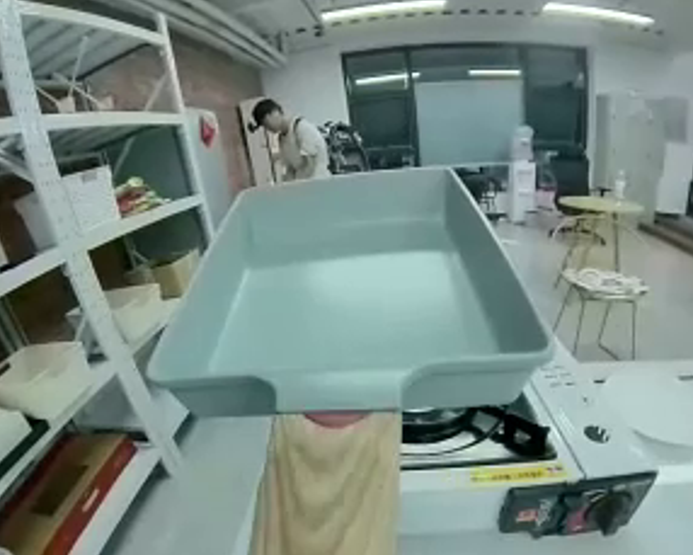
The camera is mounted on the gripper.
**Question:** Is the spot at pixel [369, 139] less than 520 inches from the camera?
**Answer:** Yes.

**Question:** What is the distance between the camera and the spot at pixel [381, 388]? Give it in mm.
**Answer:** I'd estimate 117 millimeters.

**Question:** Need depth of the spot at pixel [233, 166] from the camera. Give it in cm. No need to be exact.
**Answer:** Estimated at 425 centimeters.

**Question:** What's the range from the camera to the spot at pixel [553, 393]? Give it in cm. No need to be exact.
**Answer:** 32 centimeters from the camera.

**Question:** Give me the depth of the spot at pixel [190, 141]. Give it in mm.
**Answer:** Somewhere near 1911 millimeters.

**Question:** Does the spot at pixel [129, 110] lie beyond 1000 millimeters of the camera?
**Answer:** Yes.

